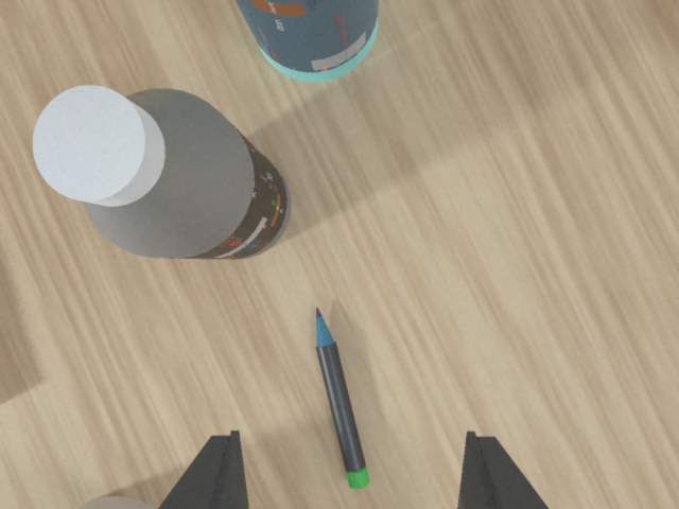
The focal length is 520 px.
Work out which of the bottle @ (161, 173) and the point at (404, 127) is closer to the camera. the bottle @ (161, 173)
How far from the camera would you say the point at (386, 365) is? approx. 27.9 cm
At what distance from the camera does the marker @ (341, 406) appear? approx. 26.9 cm
How far would I have to move to get from the bottle @ (161, 173) to the point at (389, 347) in a straight line? approx. 16.6 cm
For this image, determine the depth of the point at (633, 275). approx. 27.1 cm
